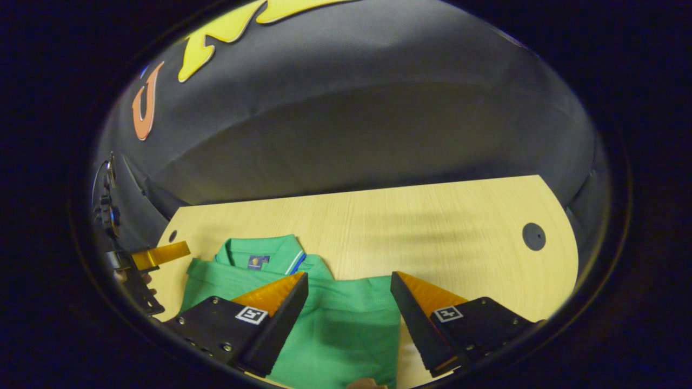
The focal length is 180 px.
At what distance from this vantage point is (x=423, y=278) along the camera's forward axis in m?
0.16

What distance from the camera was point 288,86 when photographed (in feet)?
0.54

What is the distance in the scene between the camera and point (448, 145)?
21.8 cm

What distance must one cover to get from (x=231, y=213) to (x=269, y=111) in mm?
271

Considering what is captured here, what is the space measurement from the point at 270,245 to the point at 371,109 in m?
0.25

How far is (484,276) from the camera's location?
13.5cm

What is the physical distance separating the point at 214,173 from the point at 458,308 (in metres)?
0.44

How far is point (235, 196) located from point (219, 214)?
72mm

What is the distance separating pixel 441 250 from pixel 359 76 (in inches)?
9.88

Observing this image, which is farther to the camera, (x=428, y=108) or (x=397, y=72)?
(x=428, y=108)

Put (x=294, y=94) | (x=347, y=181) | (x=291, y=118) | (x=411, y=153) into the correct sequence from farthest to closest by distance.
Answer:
(x=347, y=181)
(x=411, y=153)
(x=291, y=118)
(x=294, y=94)

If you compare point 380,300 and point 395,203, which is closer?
point 380,300

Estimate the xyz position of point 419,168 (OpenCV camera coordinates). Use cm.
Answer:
(11.6, -5.6, 26.1)

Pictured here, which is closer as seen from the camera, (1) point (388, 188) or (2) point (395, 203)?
(2) point (395, 203)

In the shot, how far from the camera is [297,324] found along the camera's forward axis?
0.467 ft

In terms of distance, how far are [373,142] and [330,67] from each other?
0.428ft

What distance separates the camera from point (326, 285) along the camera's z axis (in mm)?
177

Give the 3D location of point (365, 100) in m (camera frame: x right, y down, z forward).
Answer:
(0.022, -0.135, 0.178)

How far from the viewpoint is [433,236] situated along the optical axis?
0.647ft

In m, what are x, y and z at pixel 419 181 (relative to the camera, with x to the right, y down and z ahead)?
(0.127, -0.035, 0.284)

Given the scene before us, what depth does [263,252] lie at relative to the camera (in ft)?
0.76

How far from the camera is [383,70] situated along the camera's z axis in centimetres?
14.3

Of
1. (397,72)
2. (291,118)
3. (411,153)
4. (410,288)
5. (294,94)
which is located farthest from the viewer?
(411,153)
